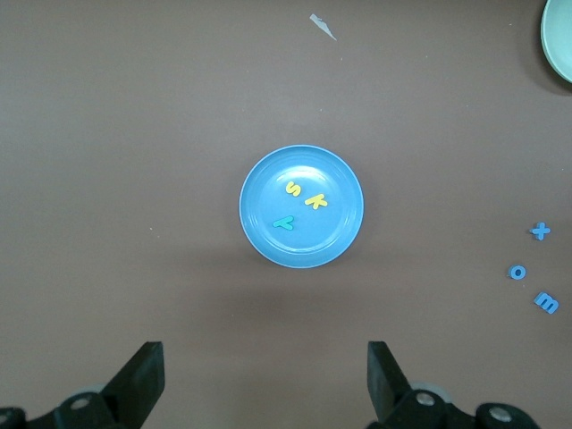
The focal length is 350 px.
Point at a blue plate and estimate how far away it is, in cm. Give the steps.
Pixel: (300, 206)
Endpoints: (239, 206), (363, 206)
Apparent span = 363 - 239 = 124 px
Physical span ≈ 19.7 cm
Depth = focal length · physical span / apparent span = 350 · 19.7 / 124 = 55.6 cm
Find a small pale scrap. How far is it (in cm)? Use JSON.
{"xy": [315, 18], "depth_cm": 54.1}
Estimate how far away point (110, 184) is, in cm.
57.3
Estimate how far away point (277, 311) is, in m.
0.599
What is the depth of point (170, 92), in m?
0.554
